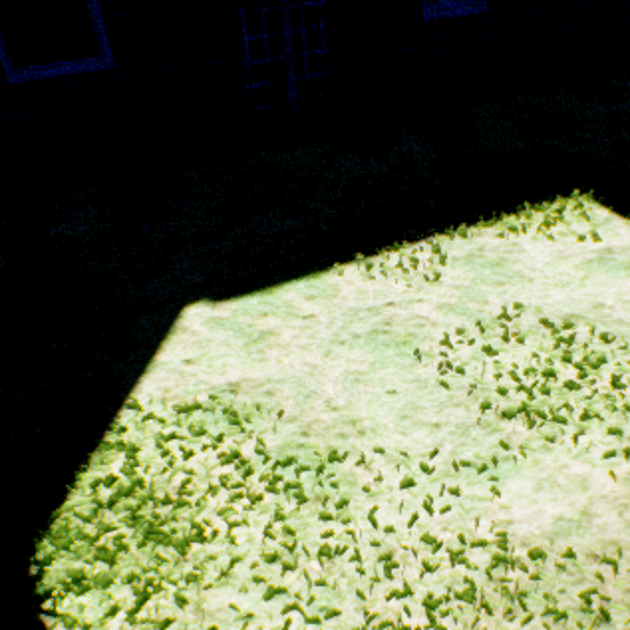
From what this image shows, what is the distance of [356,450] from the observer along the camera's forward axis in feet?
14.4

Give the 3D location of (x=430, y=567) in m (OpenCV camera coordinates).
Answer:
(0.68, 1.51, 3.59)

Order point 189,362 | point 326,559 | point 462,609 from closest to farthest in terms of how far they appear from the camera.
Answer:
1. point 462,609
2. point 326,559
3. point 189,362

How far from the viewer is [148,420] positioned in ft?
15.6

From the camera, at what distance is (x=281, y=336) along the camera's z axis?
5.41m

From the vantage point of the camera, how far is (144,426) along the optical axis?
466 centimetres

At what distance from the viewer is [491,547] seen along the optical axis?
3.60 metres

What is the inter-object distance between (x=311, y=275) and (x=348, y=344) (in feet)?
3.44

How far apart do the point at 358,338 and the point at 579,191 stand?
3.68m

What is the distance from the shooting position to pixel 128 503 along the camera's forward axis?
4137mm

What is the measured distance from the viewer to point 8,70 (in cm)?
708

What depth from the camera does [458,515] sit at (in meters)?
3.91

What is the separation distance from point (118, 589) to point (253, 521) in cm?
84

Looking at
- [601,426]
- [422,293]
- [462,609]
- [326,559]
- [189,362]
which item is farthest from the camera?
[422,293]

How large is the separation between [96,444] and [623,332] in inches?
169

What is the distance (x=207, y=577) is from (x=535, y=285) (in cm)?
390

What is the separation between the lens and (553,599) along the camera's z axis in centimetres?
337

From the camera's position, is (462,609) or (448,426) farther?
(448,426)

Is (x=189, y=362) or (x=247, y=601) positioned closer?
(x=247, y=601)

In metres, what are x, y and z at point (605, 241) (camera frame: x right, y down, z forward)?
(3.02, -0.75, 6.39)

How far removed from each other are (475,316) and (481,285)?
0.49 meters

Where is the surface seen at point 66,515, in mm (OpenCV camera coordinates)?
(-1535, 1279, 4093)
